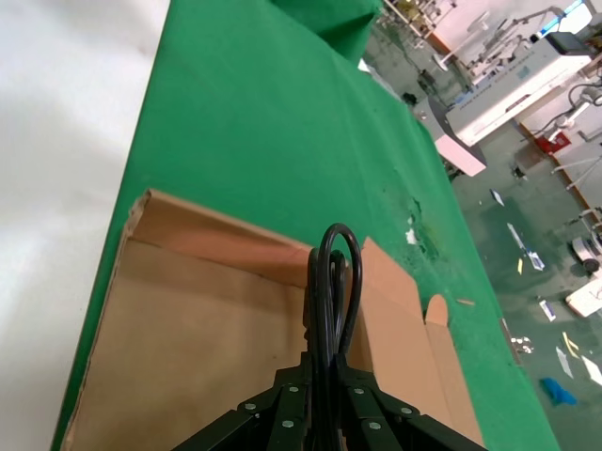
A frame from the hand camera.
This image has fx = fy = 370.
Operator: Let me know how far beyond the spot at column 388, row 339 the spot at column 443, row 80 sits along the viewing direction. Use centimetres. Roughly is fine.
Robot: 470
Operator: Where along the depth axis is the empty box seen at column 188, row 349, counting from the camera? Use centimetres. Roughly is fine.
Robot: 24
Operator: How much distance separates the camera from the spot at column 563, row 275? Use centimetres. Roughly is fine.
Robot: 381
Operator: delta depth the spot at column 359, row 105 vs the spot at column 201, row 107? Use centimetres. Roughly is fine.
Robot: 29
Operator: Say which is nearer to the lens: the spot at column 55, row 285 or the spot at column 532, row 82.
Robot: spot at column 55, row 285
